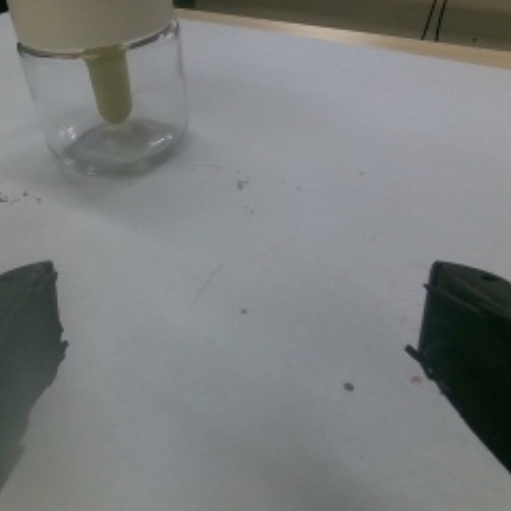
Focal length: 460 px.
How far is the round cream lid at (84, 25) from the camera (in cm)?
21.2
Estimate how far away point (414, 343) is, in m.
0.16
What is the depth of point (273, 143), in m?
0.27
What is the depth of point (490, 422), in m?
0.08
